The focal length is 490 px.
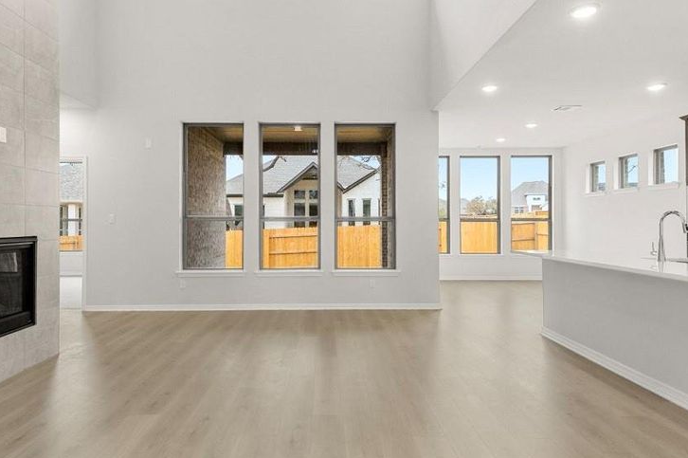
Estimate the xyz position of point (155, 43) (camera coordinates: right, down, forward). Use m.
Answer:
(-2.46, -2.43, 6.19)

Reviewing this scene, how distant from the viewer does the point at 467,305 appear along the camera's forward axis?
6.76 meters

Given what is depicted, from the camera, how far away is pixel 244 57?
629 centimetres

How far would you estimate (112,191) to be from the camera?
241 inches

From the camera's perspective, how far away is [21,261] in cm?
373

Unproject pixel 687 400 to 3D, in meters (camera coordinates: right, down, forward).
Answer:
(2.10, 1.05, 3.12)

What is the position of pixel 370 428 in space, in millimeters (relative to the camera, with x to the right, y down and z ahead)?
(139, 1094, 2698)

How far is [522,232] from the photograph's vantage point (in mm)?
9883

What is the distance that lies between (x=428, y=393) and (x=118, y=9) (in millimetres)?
5984

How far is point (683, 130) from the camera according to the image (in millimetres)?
6800

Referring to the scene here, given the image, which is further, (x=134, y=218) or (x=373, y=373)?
(x=134, y=218)

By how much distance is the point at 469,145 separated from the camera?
9.32 metres

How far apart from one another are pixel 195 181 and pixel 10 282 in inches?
121

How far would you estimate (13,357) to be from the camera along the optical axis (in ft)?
11.6

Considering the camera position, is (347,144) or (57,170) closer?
(57,170)

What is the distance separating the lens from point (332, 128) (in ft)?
21.2

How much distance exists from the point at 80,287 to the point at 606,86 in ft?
28.4

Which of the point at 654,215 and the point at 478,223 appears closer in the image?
the point at 654,215

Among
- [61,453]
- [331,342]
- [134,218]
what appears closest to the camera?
[61,453]

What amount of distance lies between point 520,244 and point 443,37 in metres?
5.33

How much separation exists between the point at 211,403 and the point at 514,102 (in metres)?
5.04

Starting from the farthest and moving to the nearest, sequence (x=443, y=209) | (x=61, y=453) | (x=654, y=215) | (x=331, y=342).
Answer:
(x=443, y=209) > (x=654, y=215) > (x=331, y=342) > (x=61, y=453)

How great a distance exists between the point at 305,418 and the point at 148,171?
4.47 m
